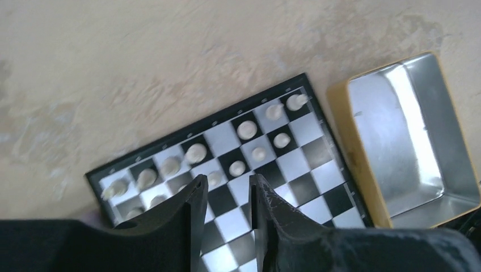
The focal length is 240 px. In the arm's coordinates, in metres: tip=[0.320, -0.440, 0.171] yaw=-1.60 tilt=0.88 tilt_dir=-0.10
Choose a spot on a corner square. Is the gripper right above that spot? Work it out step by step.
Corner square: at (338, 200)
Where the gripper would land: (227, 164)
Offset right in the image ≈ 0.135 m
Offset up in the image ≈ -0.044 m
Image right, in the arm's axes = (cos(yaw), sin(yaw)) = (cos(-1.60), sin(-1.60)) = (-0.029, -1.000)
Image up, in the arm's axes = (-sin(yaw), cos(yaw)) = (1.000, -0.029)
Move = offset right * image right + offset up * image up = 0.135 * (-0.029, -1.000) + (-0.044) * (1.000, -0.029) = (-0.048, -0.134) m
New position = tip + move = (0.320, -0.440) + (-0.048, -0.134) = (0.272, -0.574) m
Distance to move = sqrt((-0.048)^2 + (-0.134)^2) = 0.142 m
Lined up (within 0.02 m)? 0.142 >= 0.02, so no
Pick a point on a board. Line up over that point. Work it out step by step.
Board: at (303, 168)
Where the gripper would land: (227, 164)
Offset right in the image ≈ 0.090 m
Offset up in the image ≈ -0.004 m
Image right, in the arm's axes = (cos(yaw), sin(yaw)) = (cos(-1.60), sin(-1.60)) = (-0.029, -1.000)
Image up, in the arm's axes = (-sin(yaw), cos(yaw)) = (1.000, -0.029)
Move = offset right * image right + offset up * image up = 0.090 * (-0.029, -1.000) + (-0.004) * (1.000, -0.029) = (-0.007, -0.090) m
New position = tip + move = (0.320, -0.440) + (-0.007, -0.090) = (0.313, -0.530) m
Distance to move = sqrt((-0.007)^2 + (-0.090)^2) = 0.090 m
Lined up before the move (within 0.02 m)? 0.090 >= 0.02, so no
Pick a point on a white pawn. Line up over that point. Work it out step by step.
White pawn: at (298, 99)
Where the gripper would land: (227, 164)
Offset right in the image ≈ 0.082 m
Offset up in the image ≈ 0.076 m
Image right, in the arm's axes = (cos(yaw), sin(yaw)) = (cos(-1.60), sin(-1.60)) = (-0.029, -1.000)
Image up, in the arm's axes = (-sin(yaw), cos(yaw)) = (1.000, -0.029)
Move = offset right * image right + offset up * image up = 0.082 * (-0.029, -1.000) + 0.076 * (1.000, -0.029) = (0.074, -0.084) m
New position = tip + move = (0.320, -0.440) + (0.074, -0.084) = (0.394, -0.524) m
Distance to move = sqrt(0.074^2 + (-0.084)^2) = 0.112 m
Lined up before the move (within 0.02 m)? 0.112 >= 0.02, so no
